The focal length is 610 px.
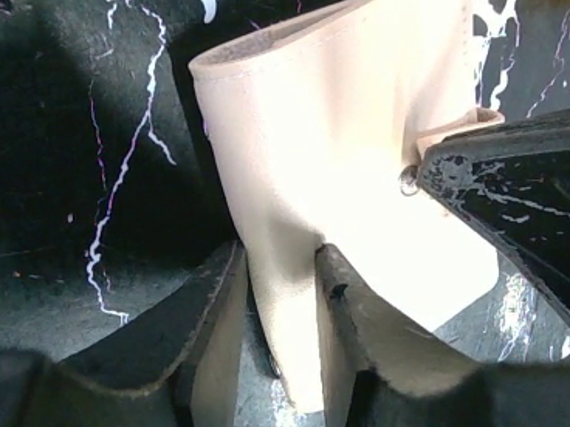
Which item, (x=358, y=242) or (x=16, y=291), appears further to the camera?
(x=358, y=242)

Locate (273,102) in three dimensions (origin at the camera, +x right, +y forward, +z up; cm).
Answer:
(-0.2, 12.3, 2.3)

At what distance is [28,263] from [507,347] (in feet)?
0.65

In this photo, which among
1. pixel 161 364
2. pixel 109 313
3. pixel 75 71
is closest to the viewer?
pixel 161 364

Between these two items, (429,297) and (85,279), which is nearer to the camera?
(85,279)

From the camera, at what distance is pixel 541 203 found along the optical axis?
0.12 meters

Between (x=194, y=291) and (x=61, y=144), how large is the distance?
0.04 m

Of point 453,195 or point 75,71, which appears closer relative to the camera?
point 75,71

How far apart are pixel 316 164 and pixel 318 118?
0.01 metres

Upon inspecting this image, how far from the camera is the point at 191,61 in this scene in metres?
0.12

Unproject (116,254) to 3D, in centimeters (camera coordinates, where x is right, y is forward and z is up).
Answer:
(-3.7, 13.5, -0.9)

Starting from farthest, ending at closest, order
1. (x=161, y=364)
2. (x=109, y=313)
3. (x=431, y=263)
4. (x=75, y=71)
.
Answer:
(x=431, y=263)
(x=109, y=313)
(x=75, y=71)
(x=161, y=364)

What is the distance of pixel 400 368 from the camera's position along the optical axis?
7.4 cm

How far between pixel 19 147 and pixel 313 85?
0.196 ft

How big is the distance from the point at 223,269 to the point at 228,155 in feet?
0.08

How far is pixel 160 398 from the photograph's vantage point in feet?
0.19

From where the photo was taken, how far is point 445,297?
18.7cm

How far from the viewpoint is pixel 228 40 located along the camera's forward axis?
0.417 ft

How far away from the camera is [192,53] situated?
0.13m

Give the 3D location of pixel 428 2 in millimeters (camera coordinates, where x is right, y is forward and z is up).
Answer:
(33, 137, 49)

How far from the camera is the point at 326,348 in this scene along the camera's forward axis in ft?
0.39

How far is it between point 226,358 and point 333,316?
0.03 m

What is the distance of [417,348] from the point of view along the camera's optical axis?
83 millimetres
